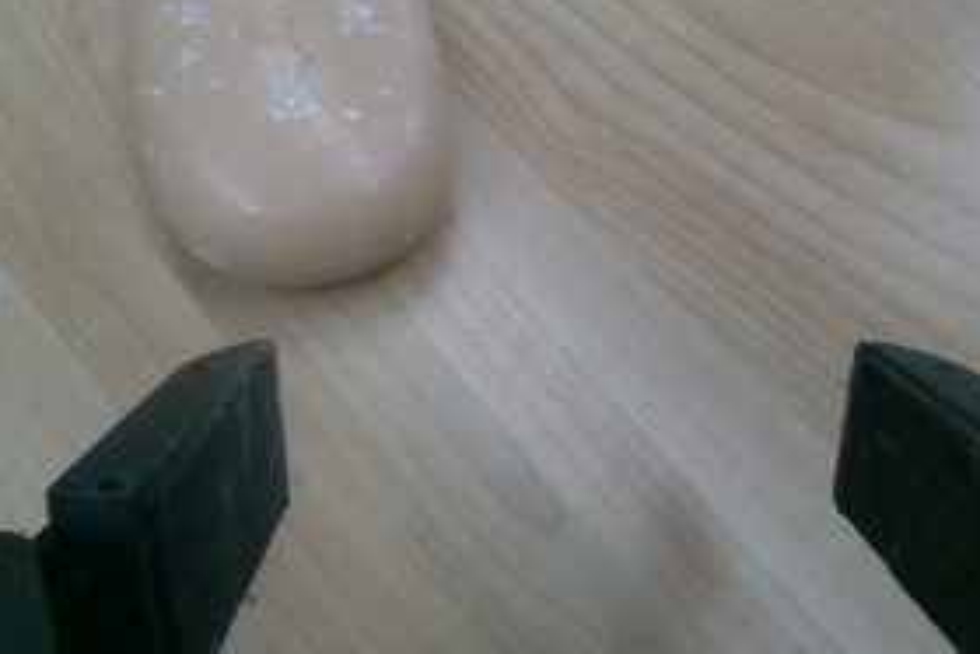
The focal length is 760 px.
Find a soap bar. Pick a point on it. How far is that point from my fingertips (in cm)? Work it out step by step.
Where the fingertips would meet: pixel (562, 390), depth ≈ 11.2 cm
Soap bar: pixel (278, 40), depth ≈ 13.3 cm
Forward = object depth - fingertip depth = 13.3 - 11.2 = 2.1 cm
Right of the fingertips ≈ -4.8 cm
Down from the fingertips ≈ -6.0 cm
Straight-line distance = √(forward² + right² + down²) = √(2.1² + (-4.8)² + (-6.0)²) = 8.0 cm
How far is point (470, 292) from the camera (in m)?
0.147
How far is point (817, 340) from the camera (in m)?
0.147
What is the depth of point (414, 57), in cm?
13.7
